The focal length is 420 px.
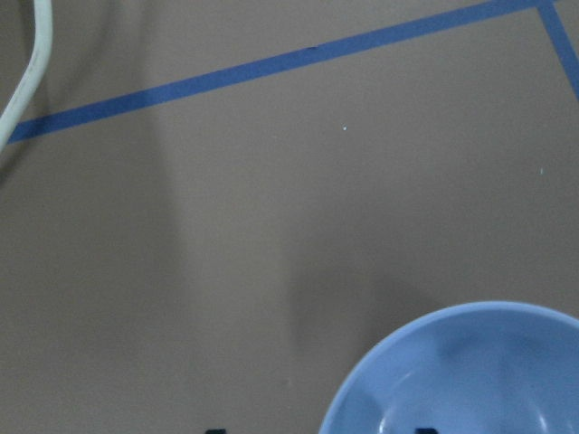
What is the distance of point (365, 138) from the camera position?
22.0cm

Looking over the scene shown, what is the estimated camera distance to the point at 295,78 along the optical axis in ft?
0.74

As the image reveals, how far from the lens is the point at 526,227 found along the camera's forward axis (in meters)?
0.21

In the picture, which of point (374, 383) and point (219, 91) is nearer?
point (374, 383)

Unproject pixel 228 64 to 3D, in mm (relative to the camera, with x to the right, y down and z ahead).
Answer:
(-33, -83, 227)

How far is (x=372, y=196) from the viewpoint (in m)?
0.21

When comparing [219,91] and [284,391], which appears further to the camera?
[219,91]

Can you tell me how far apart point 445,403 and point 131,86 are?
223 millimetres

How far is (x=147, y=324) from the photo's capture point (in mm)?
203

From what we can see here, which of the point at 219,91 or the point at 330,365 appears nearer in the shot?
the point at 330,365

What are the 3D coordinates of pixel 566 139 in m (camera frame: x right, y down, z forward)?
(0.146, -0.042, 0.220)

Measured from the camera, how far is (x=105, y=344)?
7.94 inches

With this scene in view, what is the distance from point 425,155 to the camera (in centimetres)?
21.8

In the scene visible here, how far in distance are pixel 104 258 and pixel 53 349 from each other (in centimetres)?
4.9

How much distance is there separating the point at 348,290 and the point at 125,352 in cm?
11.2

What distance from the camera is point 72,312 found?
8.04 inches

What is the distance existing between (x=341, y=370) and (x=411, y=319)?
4.2 cm

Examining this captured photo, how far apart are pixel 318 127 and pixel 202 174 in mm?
66

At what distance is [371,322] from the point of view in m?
0.20

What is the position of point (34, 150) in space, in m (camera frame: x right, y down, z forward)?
(-0.132, -0.036, 0.218)

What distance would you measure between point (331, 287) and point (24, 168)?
0.553 feet
